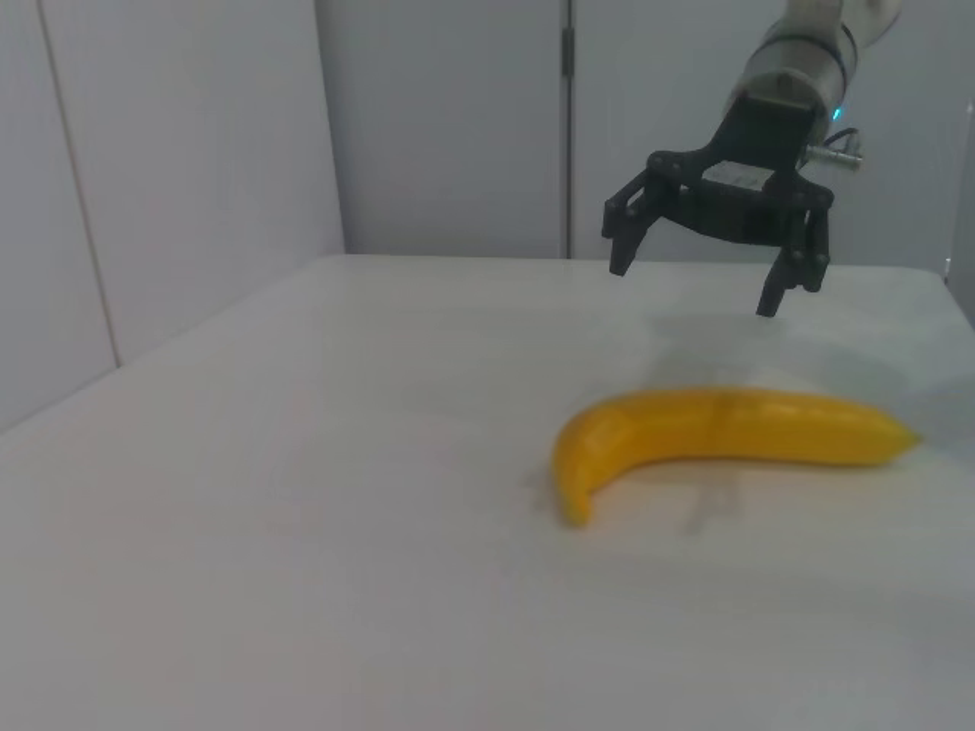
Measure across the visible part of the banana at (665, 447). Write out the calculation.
True span ~ 16.6 cm
Opposite edges: (553, 471), (866, 406)
Span in the image = sqrt((866 - 553)**2 + (471 - 406)**2) = 320 px
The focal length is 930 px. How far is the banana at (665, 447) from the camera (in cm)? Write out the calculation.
Distance from the camera = focal length * true span / span in the image = 930 * 16.6 / 320 = 48.2 cm
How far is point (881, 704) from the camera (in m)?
0.321
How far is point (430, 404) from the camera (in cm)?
58.5
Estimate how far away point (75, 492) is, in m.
0.506
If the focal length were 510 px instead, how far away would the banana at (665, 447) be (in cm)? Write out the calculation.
Distance from the camera = focal length * true span / span in the image = 510 * 16.6 / 320 = 26.5 cm
